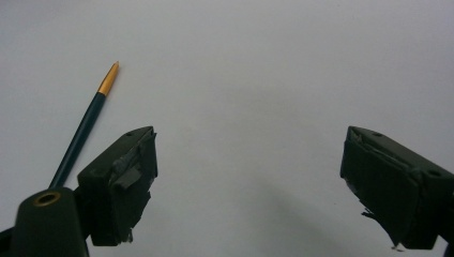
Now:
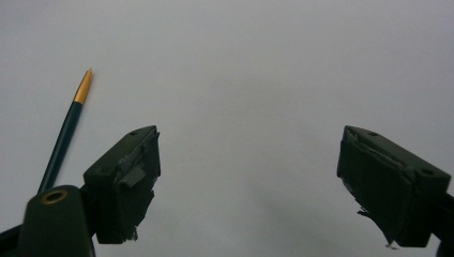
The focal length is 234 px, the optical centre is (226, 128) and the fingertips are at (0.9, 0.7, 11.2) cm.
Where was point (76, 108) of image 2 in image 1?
[100, 99]
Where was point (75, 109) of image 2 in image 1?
[98, 101]
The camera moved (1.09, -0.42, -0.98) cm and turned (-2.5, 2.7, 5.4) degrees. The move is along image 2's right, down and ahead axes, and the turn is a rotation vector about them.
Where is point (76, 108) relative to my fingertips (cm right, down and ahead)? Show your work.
Match in image 1: (100, 99)
Lens distortion: small
With the camera's turn undone = (100, 99) rotated by (2.5, -2.7, -5.4) degrees = (82, 101)
Shift in y = 101 - 108 = -7 px, too small to triangulate
Depth by eye ≈ 18.4 cm
Right of the camera = (x - centre x) · depth / focal length = (76 - 226) · 18.4 / 234 = -11.8 cm
Down from the camera = (y - centre y) · depth / focal length = (108 - 128) · 18.4 / 234 = -1.6 cm
From the fingertips = (right, down, depth) - fingertips = (-11.8, -1.6, 18.4) - (0.9, 0.7, 11.2) = (-12.7, -2.3, 7.2) cm
Is that point where the fingertips would close? no
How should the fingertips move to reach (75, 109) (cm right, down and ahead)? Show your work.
Match in image 1: (98, 101)
Lens distortion: small
With the camera's turn undone = (98, 101) rotated by (2.5, -2.7, -5.4) degrees = (80, 103)
Shift in y = 103 - 109 = -6 px, too small to triangulate
Depth by eye ≈ 18.3 cm
Right of the camera ≈ -12.0 cm
Down from the camera ≈ -1.5 cm
From the fingertips = (right, down, depth) - fingertips = (-12.0, -1.5, 18.3) - (0.9, 0.7, 11.2) = (-12.9, -2.2, 7.1) cm
Is that point where the fingertips would close? no
